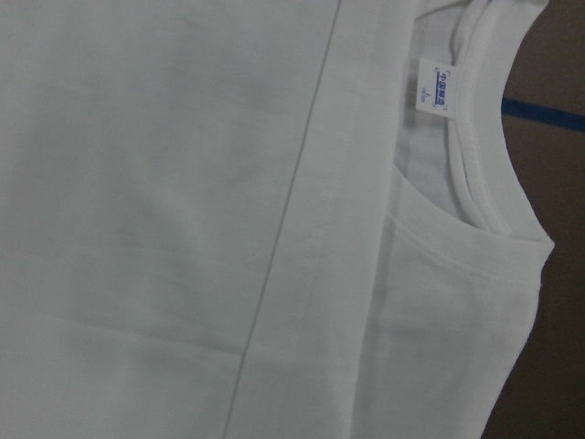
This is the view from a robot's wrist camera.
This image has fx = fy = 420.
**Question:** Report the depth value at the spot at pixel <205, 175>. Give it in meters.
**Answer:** 0.221 m

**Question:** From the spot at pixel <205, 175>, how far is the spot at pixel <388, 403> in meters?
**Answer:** 0.145 m

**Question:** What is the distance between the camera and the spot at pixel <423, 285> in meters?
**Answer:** 0.213 m

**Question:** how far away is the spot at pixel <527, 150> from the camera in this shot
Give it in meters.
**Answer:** 0.230 m

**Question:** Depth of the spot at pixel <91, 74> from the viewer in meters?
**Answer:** 0.229 m

